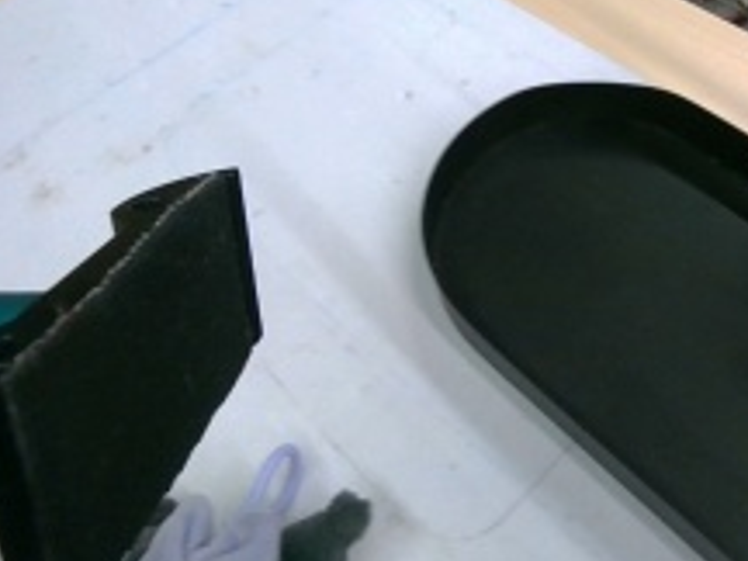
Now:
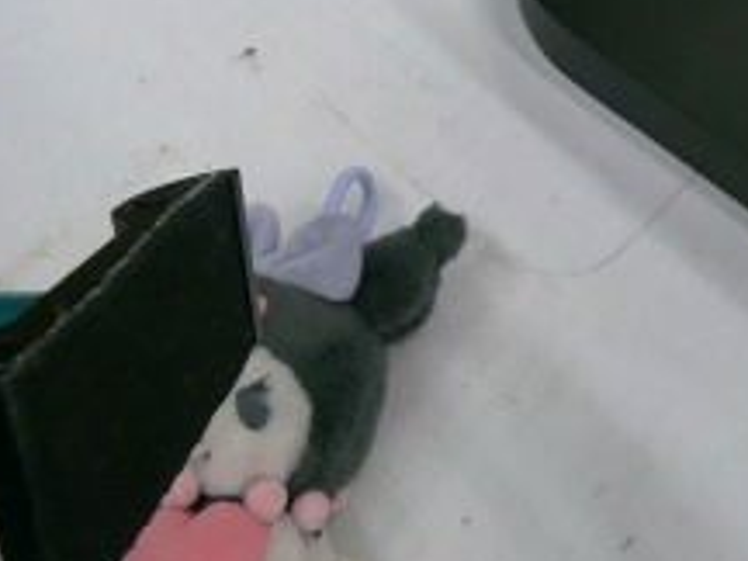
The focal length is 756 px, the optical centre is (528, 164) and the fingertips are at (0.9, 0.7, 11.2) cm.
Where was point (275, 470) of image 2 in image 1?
out of view
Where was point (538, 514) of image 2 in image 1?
out of view
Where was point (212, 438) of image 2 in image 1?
out of view
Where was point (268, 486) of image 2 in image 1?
out of view
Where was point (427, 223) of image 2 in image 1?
[338, 511]
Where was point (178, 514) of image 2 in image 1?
out of view
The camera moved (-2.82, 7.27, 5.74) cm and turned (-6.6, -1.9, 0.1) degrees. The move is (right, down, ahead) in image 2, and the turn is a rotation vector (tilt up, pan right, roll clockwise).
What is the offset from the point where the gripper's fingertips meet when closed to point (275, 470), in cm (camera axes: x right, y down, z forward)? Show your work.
Same point in image 1: out of view, so can't triangulate
Depth: about 17.4 cm
Right of the camera = (x - centre x) * depth / focal length = (275 - 528) * 17.4 / 756 = -5.8 cm
Down from the camera = (y - centre y) * depth / focal length = (470 - 164) * 17.4 / 756 = 7.0 cm
From the fingertips = (right, down, depth) - fingertips = (-5.8, 7.0, 17.4) - (0.9, 0.7, 11.2) = (-6.7, 6.3, 6.2) cm
If I closed now, would that point be between the fingertips? no
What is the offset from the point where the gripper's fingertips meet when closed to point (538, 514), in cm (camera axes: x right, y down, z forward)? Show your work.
Same point in image 1: out of view, so can't triangulate
Depth: about 20.6 cm
Right of the camera = (x - centre x) * depth / focal length = (538 - 528) * 20.6 / 756 = 0.3 cm
Down from the camera = (y - centre y) * depth / focal length = (514 - 164) * 20.6 / 756 = 9.5 cm
From the fingertips = (right, down, depth) - fingertips = (0.3, 9.5, 20.6) - (0.9, 0.7, 11.2) = (-0.6, 8.8, 9.4) cm
If I closed now, would that point be between the fingertips? no
